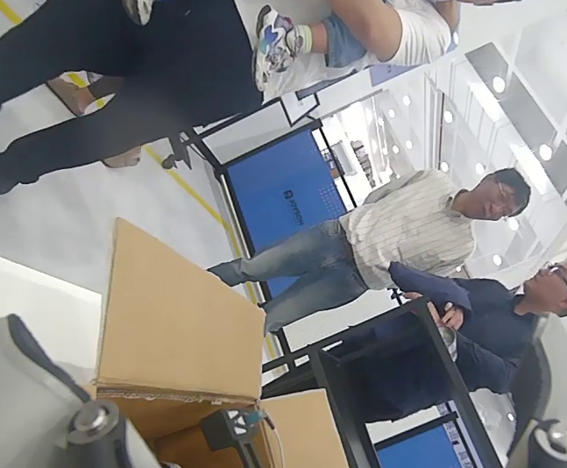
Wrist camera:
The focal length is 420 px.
the camera and the spot at pixel (60, 101) more than 4 ft apart? Answer yes or no.
=> Yes
Which would the camera see as farther away: the spot at pixel (72, 52) or the spot at pixel (231, 145)?
=> spot at pixel (231, 145)
Could you estimate how far the spot at pixel (256, 382) is from the camera in feet? Just the number.
=> 1.7
